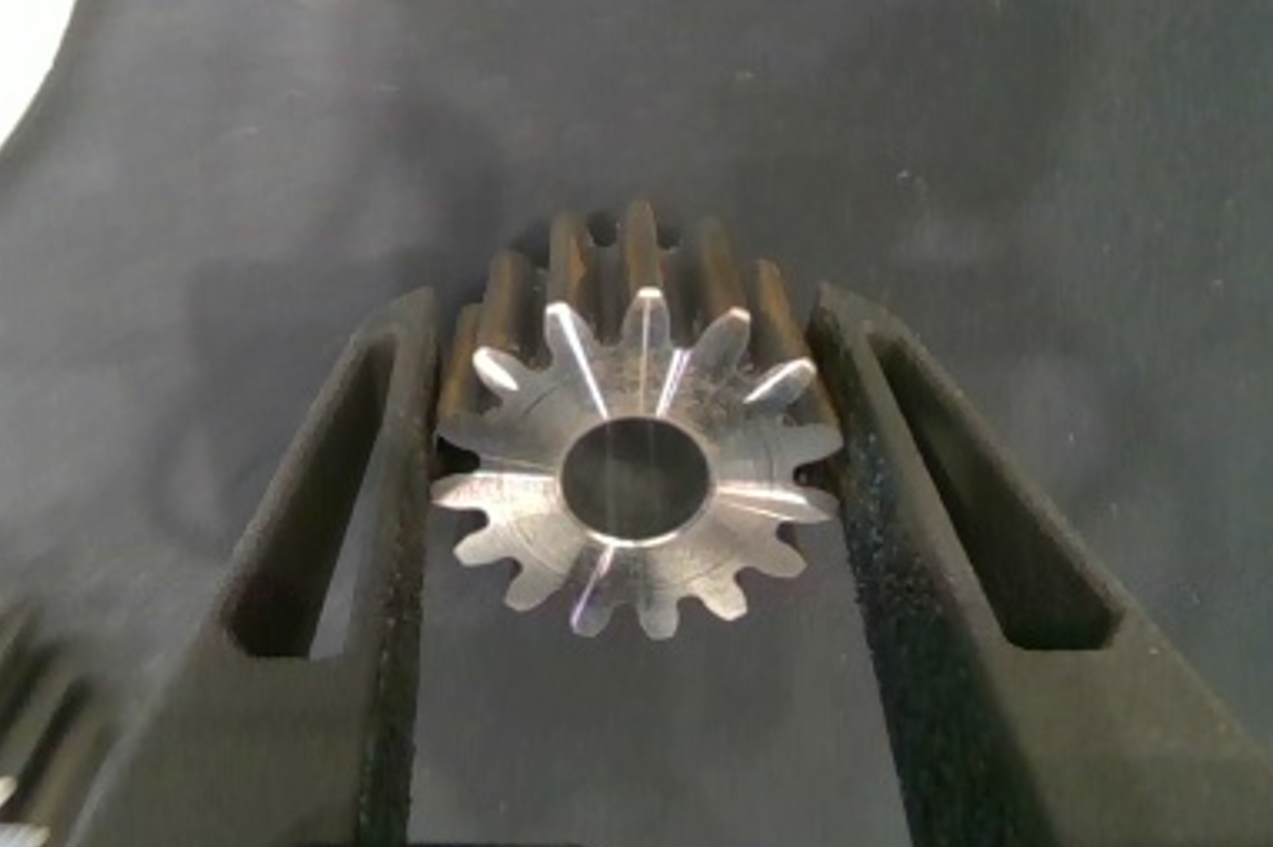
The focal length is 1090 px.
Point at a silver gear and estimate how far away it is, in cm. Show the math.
Pixel: (644, 391)
Endpoints: (630, 600), (644, 290)
Size in the image = √((644 − 630)² + (600 − 290)²) = 310 px
Actual size ≈ 3.2 cm
Distance = focal length × actual size / size in the image = 1090 × 3.2 / 310 = 11.3 cm
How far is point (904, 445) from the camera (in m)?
0.094
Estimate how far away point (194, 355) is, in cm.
14.6
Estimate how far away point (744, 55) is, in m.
0.124
